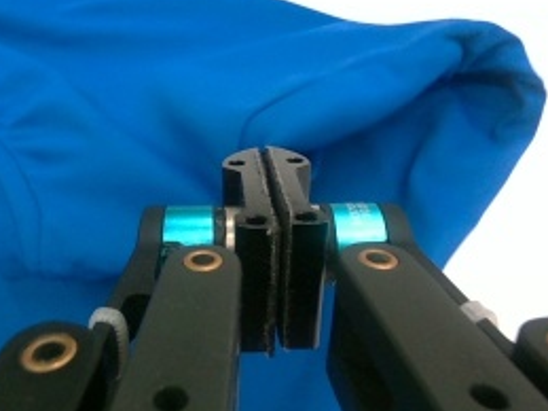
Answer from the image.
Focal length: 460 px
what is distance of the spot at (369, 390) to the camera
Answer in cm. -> 7.3 centimeters
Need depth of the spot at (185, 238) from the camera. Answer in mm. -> 86 millimeters
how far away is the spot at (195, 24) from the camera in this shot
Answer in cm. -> 19.0 centimeters
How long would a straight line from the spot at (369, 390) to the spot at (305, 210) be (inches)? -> 1.2 inches
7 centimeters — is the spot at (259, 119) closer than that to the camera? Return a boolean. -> False
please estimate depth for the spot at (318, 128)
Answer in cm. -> 16.1 centimeters
